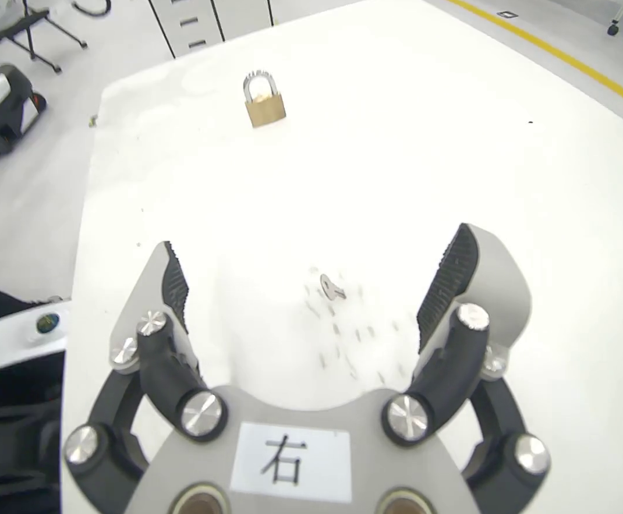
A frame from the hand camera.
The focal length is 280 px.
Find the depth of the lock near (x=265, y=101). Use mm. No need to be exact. 302
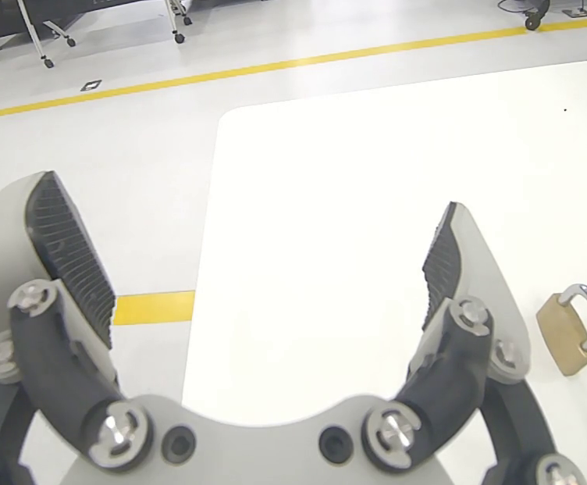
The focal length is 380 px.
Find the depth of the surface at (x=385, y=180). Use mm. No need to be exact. 389
